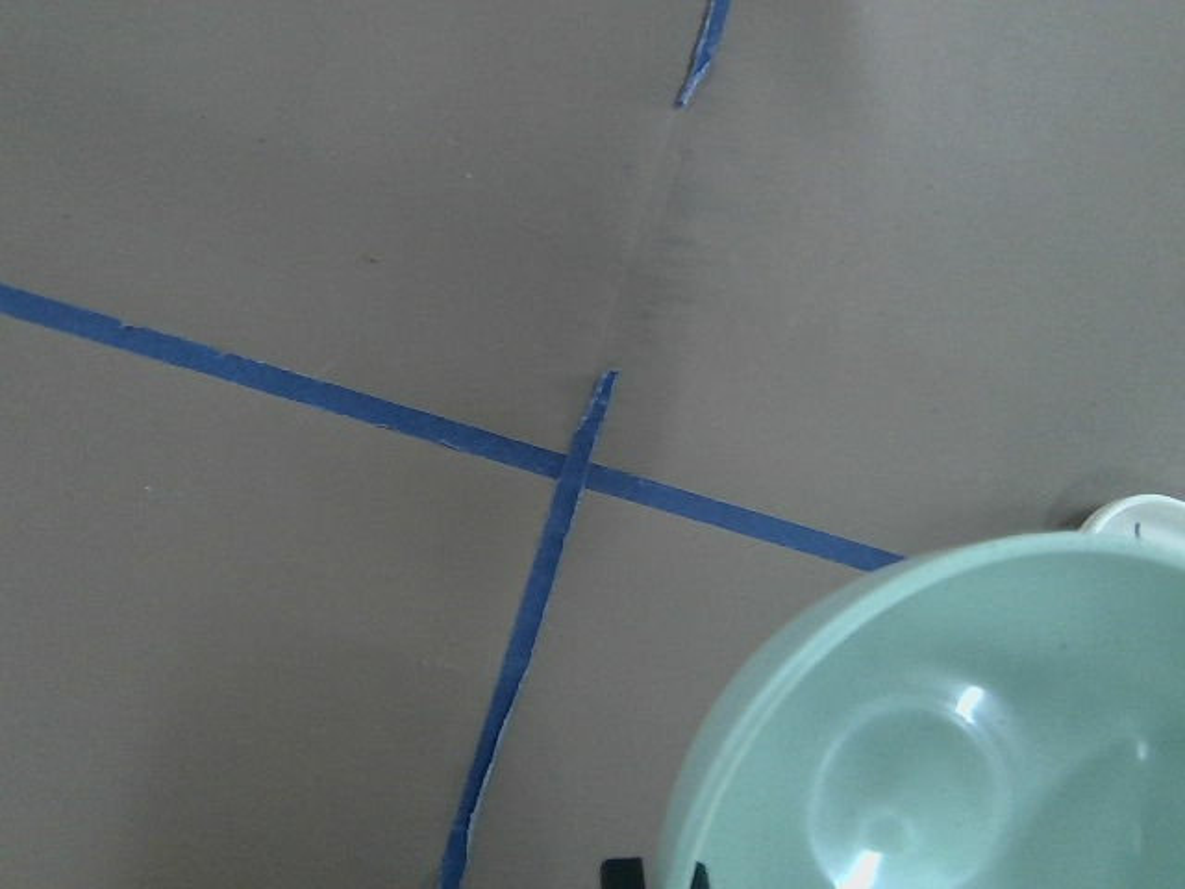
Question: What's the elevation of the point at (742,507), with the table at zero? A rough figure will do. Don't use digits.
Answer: Zero centimetres.

